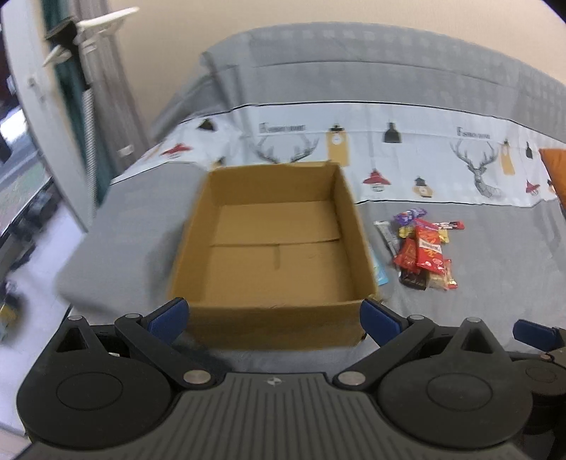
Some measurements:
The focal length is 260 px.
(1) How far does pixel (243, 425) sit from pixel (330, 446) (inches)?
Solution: Roughly 0.7 inches in a straight line.
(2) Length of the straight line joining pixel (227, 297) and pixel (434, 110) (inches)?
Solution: It comes to 30.3 inches.
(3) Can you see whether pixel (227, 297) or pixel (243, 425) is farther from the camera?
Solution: Pixel (227, 297) is deeper.
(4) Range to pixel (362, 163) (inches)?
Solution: The camera is 27.4 inches from pixel (362, 163).
